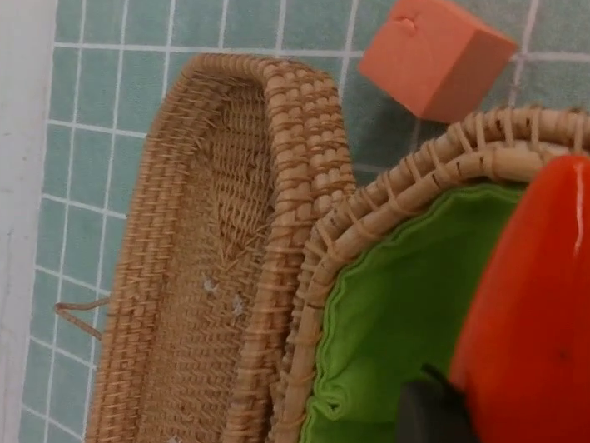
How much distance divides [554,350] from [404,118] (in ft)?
0.760

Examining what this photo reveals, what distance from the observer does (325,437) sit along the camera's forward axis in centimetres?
16.8

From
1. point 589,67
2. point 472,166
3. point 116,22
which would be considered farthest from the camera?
point 116,22

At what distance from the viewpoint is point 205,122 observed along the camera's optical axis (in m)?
0.302

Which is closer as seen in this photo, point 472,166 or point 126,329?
point 472,166

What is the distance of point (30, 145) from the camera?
0.461 m

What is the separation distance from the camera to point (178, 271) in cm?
31.8

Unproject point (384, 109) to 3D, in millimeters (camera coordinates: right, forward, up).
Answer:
(38, 328, 48)

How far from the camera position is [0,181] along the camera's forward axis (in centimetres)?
45.1

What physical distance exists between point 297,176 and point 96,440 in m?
0.173

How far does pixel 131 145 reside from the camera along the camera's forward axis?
454mm

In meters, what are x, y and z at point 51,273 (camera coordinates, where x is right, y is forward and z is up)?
(-0.163, 0.491, -0.035)

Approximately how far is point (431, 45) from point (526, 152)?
15.6 cm

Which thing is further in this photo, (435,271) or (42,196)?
(42,196)

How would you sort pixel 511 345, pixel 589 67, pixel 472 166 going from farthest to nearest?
1. pixel 589 67
2. pixel 472 166
3. pixel 511 345

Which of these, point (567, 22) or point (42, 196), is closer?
point (567, 22)

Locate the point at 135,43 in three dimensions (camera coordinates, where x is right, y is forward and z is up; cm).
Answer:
(-9.7, 45.4, 10.8)

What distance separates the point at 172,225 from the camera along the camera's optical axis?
1.030ft

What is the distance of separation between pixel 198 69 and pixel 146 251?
84mm

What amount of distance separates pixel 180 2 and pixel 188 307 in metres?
0.200

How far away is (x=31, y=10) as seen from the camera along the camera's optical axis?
1.465ft

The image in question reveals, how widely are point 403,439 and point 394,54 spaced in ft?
0.679

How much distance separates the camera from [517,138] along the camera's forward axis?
141mm
